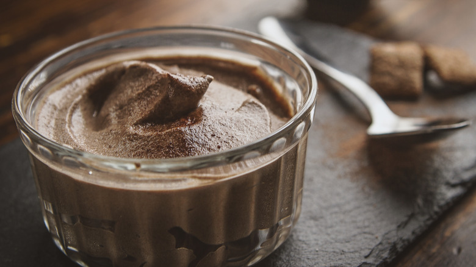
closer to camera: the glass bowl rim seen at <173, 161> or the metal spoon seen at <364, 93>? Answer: The glass bowl rim.
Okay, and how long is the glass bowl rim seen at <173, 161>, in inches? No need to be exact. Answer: ~3 inches.
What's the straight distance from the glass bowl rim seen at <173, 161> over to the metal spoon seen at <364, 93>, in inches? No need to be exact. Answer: ~5 inches.
